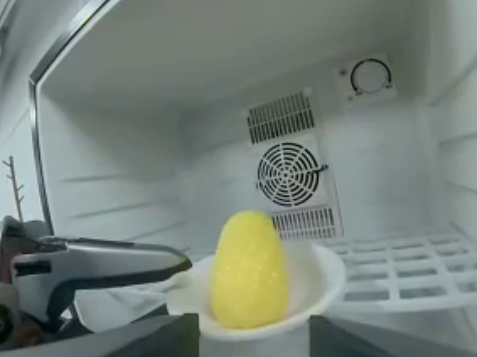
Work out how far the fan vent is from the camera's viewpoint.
~322 millimeters.
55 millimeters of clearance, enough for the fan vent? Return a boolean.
False
